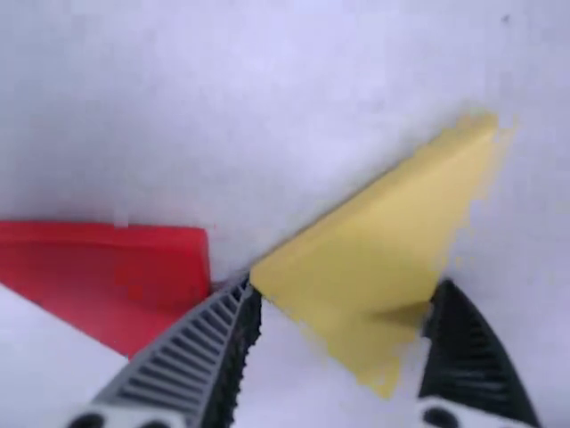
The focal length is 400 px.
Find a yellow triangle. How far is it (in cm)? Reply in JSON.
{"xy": [357, 276], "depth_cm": 11.6}
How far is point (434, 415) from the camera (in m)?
0.074
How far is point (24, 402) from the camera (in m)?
0.161
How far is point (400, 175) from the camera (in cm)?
10.0
